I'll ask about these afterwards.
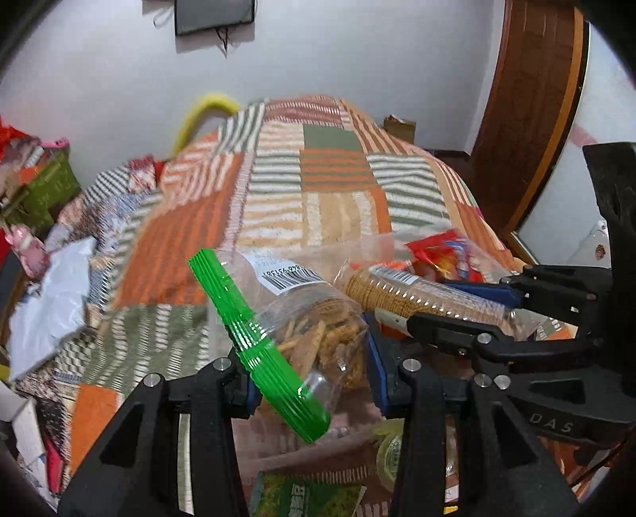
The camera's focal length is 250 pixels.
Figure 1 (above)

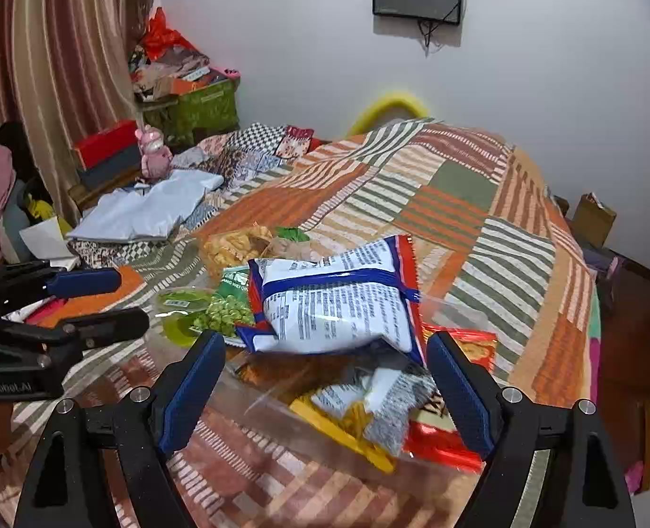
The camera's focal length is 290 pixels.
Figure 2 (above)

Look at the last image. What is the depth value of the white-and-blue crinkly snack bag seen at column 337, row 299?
It's 14.5 cm away.
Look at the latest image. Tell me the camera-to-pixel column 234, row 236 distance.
About 26.0 cm.
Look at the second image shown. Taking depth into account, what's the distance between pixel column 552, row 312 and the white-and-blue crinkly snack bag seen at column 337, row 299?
~32.9 cm
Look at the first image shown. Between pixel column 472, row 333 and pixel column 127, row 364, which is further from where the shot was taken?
Pixel column 127, row 364.
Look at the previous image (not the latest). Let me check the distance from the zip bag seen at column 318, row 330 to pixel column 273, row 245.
Around 19.1 cm, point to point.
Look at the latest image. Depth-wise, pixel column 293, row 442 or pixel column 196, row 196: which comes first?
That's pixel column 293, row 442.
